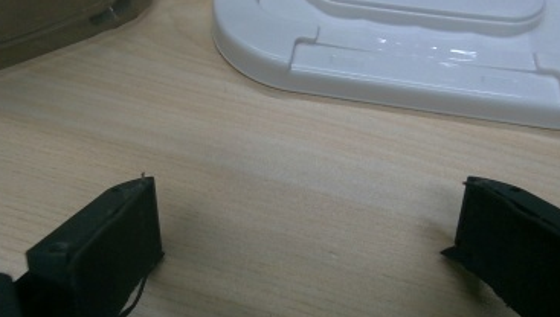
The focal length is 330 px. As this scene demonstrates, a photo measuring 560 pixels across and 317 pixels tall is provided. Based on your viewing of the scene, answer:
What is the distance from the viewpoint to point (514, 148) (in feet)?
0.377

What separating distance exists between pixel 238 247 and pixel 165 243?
0.022 meters

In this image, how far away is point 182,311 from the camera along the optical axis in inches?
3.51

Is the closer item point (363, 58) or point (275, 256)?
point (275, 256)

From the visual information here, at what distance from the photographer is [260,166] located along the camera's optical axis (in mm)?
111

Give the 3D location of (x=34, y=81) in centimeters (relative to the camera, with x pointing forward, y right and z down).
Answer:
(13.0, -9.7, -3.1)

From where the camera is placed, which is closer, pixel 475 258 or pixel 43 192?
pixel 475 258

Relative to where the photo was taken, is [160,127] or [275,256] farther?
[160,127]

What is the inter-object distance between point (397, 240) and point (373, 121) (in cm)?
4.4

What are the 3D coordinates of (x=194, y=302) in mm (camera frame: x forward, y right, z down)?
(90, -24, 40)

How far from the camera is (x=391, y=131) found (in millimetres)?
118

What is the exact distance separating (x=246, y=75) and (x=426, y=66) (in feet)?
0.216

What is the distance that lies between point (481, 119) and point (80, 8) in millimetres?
169

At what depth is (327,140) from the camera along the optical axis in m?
0.116

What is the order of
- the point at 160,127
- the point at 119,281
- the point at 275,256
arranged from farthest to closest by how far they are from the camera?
the point at 160,127 → the point at 275,256 → the point at 119,281

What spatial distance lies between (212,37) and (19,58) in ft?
0.260

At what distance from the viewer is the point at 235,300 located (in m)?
0.091

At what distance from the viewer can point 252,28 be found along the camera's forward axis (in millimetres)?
125

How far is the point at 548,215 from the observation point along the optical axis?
2.53 inches

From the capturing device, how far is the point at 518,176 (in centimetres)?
11.0

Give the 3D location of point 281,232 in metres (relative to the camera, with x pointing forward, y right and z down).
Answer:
(0.100, 0.000, 0.023)

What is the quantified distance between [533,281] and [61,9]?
7.25 inches

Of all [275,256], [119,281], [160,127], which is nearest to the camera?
[119,281]
